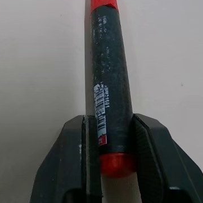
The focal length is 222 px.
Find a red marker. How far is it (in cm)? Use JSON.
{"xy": [110, 77], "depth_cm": 9.7}
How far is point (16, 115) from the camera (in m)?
0.100
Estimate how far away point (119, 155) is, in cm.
8.0
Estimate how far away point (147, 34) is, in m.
0.140
